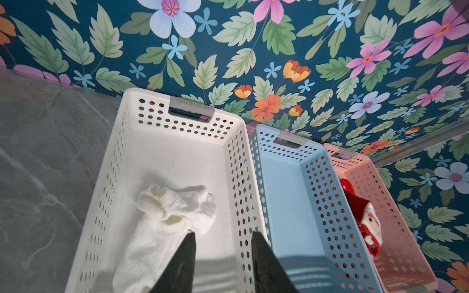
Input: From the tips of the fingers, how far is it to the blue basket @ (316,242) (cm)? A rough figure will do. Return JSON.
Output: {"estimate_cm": 36}
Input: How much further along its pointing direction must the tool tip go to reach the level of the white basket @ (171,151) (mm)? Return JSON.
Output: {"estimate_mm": 214}
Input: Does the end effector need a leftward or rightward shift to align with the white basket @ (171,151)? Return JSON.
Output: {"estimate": "left"}
